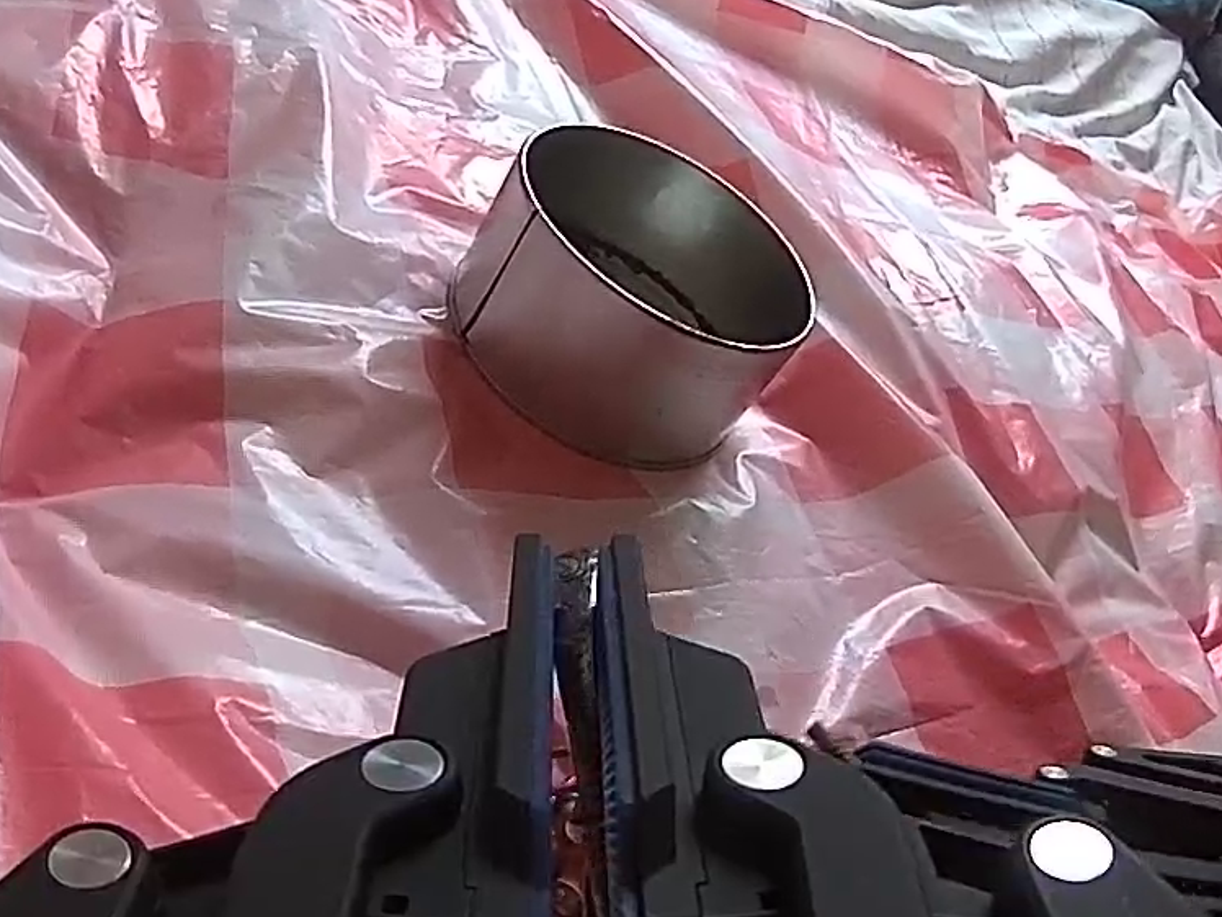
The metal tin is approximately 87 millimetres in width.
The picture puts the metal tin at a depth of 249 millimetres.
